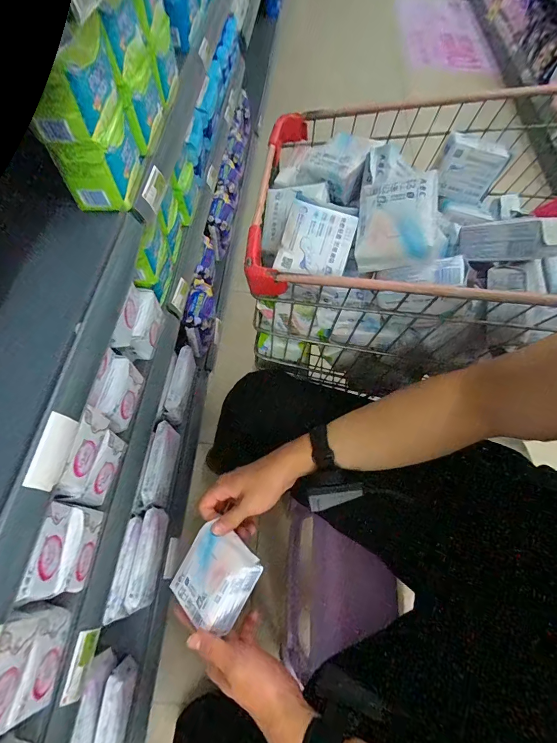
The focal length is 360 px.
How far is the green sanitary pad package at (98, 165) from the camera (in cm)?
51.1
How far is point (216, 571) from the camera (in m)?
0.418
